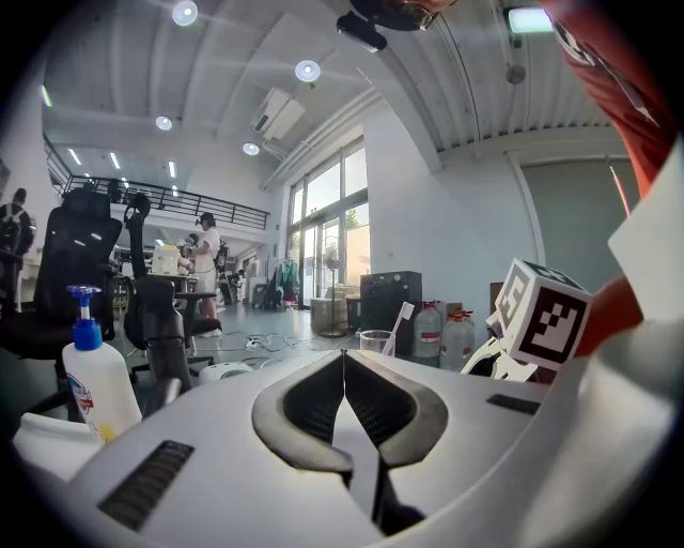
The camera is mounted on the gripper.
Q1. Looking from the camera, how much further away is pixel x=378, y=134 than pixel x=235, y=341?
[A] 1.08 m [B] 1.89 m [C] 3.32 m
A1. A

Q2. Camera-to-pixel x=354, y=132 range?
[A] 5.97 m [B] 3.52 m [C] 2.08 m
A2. B

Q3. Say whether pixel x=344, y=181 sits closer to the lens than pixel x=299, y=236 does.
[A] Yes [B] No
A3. A

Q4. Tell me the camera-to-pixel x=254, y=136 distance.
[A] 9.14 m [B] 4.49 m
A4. B

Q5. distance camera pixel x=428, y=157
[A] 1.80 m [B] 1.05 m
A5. A

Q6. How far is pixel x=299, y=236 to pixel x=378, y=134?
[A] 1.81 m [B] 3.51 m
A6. B

